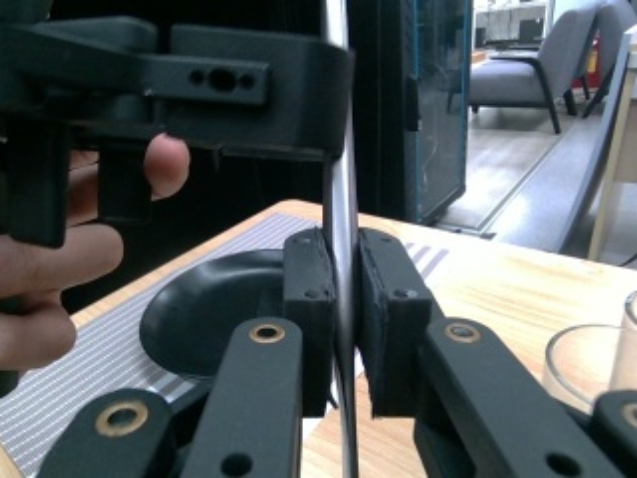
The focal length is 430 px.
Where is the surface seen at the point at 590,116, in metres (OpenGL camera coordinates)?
(2.012, 0.909, -3.260)

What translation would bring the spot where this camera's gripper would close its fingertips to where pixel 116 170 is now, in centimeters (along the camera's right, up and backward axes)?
(-7.5, 3.0, -3.5)

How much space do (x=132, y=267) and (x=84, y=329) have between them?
2.675ft

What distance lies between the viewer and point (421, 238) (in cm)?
56.7

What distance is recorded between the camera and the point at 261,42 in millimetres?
86

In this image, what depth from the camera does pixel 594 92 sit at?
3.557 meters

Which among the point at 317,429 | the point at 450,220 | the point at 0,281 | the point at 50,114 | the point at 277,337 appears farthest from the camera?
the point at 450,220

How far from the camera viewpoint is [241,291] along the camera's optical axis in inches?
19.11

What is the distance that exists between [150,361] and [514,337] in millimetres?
335

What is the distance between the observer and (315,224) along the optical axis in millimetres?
640

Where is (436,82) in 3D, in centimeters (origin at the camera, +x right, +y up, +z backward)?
(46.6, 61.8, -172.2)

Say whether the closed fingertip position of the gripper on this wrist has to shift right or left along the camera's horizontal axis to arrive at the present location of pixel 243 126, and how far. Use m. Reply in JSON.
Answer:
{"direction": "left", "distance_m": 0.020}

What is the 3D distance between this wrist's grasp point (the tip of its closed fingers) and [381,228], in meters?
0.505

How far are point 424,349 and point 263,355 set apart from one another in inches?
1.06

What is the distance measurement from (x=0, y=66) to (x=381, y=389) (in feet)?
0.285

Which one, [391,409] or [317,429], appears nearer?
[391,409]

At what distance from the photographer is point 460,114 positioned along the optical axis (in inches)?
77.12

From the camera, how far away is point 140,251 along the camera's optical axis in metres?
1.241

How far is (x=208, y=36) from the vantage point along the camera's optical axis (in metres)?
0.086

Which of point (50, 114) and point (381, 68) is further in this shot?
point (381, 68)

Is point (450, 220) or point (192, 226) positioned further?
point (450, 220)

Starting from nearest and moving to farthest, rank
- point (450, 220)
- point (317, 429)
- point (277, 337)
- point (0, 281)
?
point (277, 337), point (0, 281), point (317, 429), point (450, 220)

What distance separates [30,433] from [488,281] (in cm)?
44.8

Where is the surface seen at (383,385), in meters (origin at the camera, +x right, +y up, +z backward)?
(0.011, -0.026, -0.077)

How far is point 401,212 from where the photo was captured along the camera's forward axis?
164.8cm

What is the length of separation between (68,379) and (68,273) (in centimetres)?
32.2

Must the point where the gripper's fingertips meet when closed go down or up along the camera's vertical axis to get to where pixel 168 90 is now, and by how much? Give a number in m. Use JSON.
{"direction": "up", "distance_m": 0.037}
